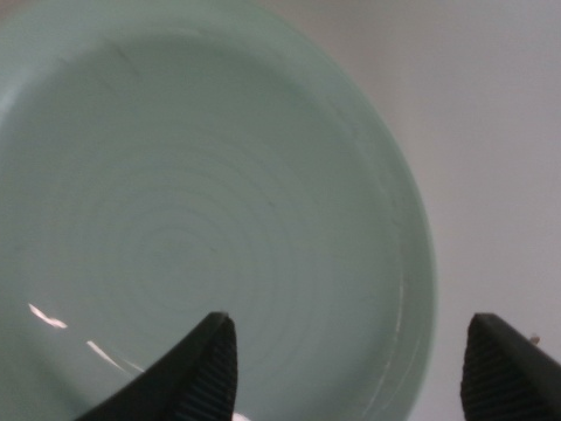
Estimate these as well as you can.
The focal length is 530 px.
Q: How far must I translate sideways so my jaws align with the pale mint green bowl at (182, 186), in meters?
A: Left by 0.053 meters
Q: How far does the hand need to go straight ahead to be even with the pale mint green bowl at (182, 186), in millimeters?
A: 70 millimeters
